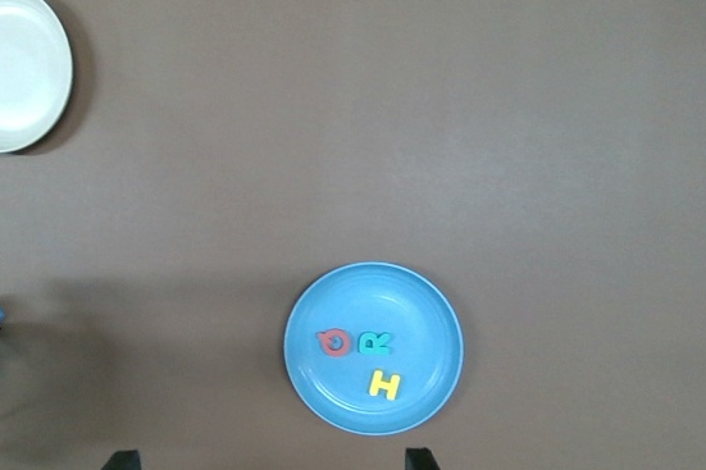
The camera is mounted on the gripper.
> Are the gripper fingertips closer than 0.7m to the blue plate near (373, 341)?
Yes.
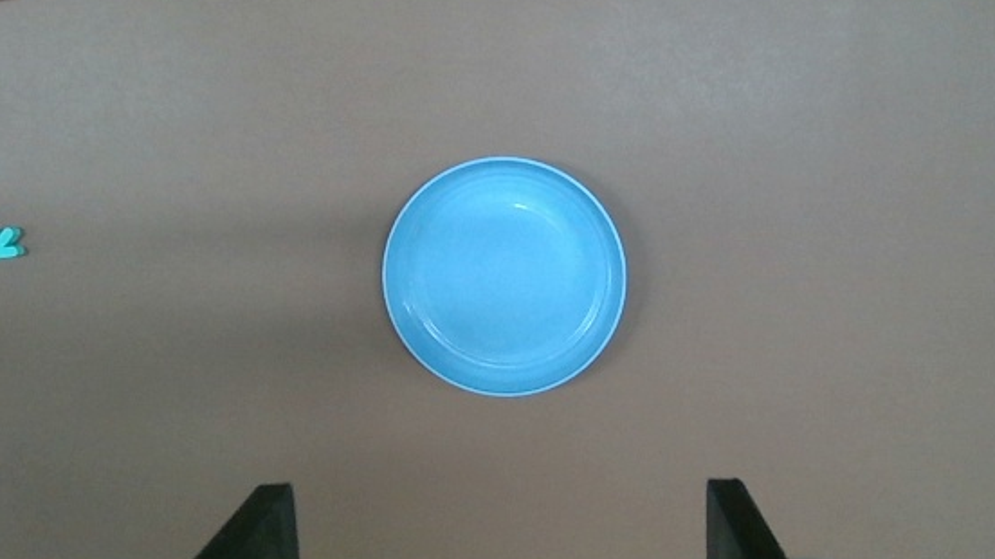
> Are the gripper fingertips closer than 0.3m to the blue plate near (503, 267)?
No.
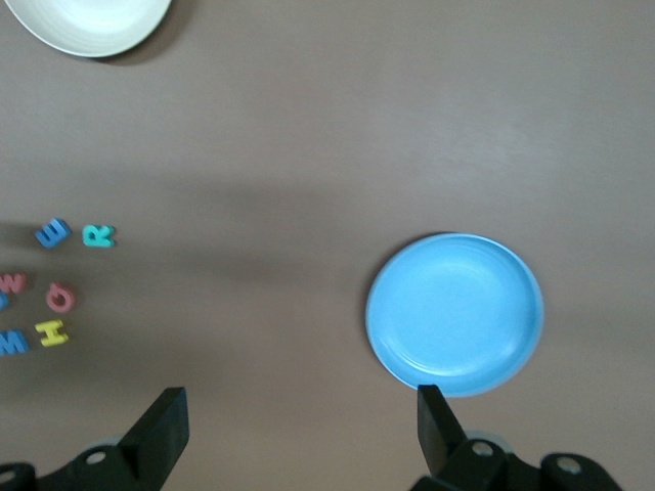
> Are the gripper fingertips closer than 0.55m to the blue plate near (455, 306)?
Yes.
